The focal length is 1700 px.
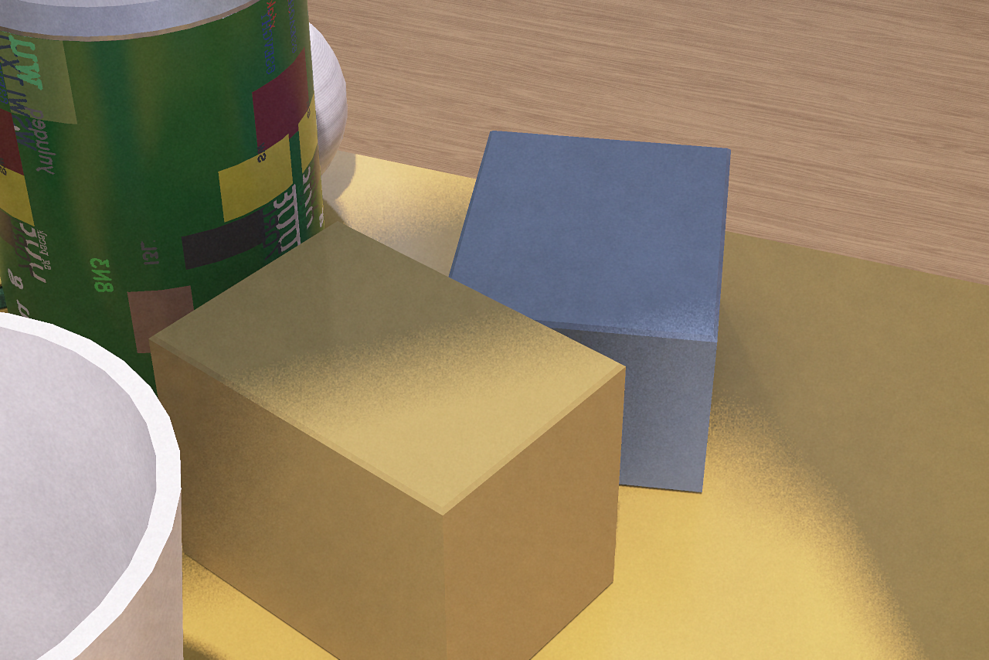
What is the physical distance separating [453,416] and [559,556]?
0.041 meters

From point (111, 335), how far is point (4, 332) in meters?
0.128

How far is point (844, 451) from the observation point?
1.259 feet

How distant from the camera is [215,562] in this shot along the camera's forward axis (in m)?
0.350

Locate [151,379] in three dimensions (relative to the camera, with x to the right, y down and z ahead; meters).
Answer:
(-0.074, 0.011, 0.369)

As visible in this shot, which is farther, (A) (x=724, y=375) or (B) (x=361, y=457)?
(A) (x=724, y=375)

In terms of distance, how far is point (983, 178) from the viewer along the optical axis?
75.37 inches

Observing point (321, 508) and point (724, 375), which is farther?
point (724, 375)

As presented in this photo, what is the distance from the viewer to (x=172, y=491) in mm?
208

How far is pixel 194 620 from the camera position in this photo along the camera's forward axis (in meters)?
0.344

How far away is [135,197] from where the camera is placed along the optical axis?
13.37 inches

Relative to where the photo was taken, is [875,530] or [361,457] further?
[875,530]

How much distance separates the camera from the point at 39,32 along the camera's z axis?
0.318 metres

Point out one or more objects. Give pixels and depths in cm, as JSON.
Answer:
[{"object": "box", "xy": [392, 455], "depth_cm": 29.6}]

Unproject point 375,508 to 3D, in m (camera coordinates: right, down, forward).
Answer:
(-0.021, 0.031, 0.298)

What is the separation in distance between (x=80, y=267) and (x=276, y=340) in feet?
0.183

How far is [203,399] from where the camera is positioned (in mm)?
320

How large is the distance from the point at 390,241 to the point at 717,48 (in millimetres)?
1763
